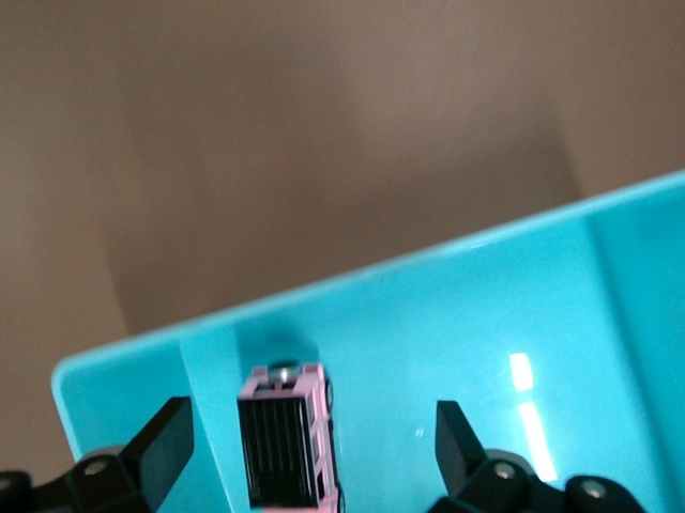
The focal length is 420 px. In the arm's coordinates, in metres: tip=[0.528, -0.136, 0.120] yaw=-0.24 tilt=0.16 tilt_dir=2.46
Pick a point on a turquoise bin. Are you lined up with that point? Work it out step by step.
Turquoise bin: pixel (541, 321)
Where the gripper would land: (354, 335)
Error right in the image: about 0.124 m
Error up in the image: about 0.012 m
Image right, in the arm's axes = (cos(yaw), sin(yaw)) = (cos(-0.24), sin(-0.24)) = (0.971, -0.238)
Image up, in the arm's axes = (-sin(yaw), cos(yaw)) = (0.238, 0.971)
Move = error right * image right + error up * image up = 0.124 * (0.971, -0.238) + 0.012 * (0.238, 0.971) = (0.123, -0.018) m
New position = tip + move = (0.528, -0.136) + (0.123, -0.018) = (0.651, -0.154) m
Length of the move = sqrt(0.123^2 + (-0.018)^2) = 0.124 m
Lined up (within 0.02 m)? 0.124 >= 0.02, so no
